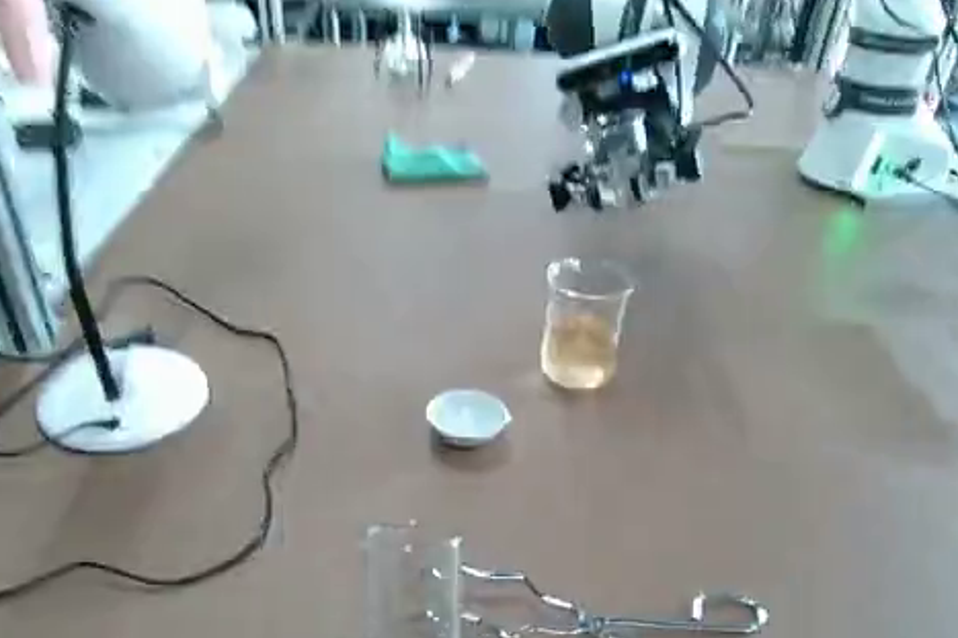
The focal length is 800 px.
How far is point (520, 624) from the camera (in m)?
0.521
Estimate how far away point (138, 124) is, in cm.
126.8
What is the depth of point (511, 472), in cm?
64.0
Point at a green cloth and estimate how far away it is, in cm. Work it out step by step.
Pixel: (409, 165)
Opposite edges: (382, 156), (484, 176)
Apparent size = sqrt((484 - 382)**2 + (176 - 156)**2) = 104 px
Actual size ~ 15.4 cm
Distance from the camera = focal length * actual size / apparent size = 800 * 15.4 / 104 = 118.5 cm
